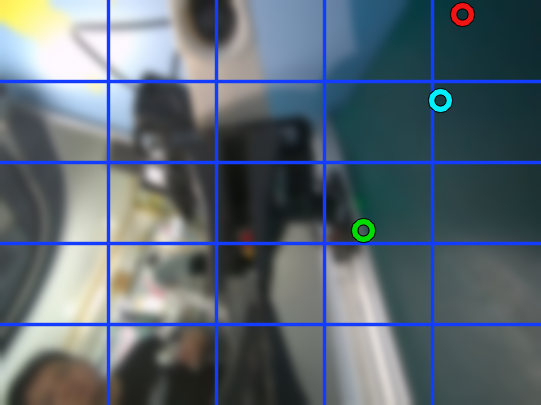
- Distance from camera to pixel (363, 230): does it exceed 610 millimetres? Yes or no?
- no
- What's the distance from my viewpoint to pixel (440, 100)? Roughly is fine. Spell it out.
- three hundred forty-two millimetres
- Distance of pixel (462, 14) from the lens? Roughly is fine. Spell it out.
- three hundred thirty-four millimetres
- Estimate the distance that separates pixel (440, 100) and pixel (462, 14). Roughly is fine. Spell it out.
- one hundred twenty-three millimetres
